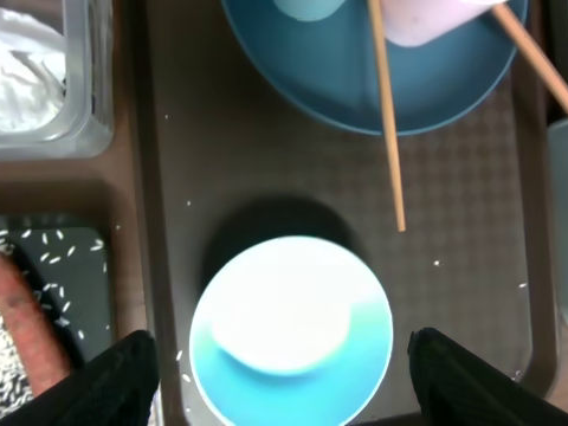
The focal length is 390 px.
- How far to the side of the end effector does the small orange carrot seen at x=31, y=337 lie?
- 14.3 centimetres to the left
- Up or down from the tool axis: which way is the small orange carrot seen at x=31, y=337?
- down
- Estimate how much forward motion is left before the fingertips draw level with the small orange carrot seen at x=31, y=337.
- 9.4 centimetres
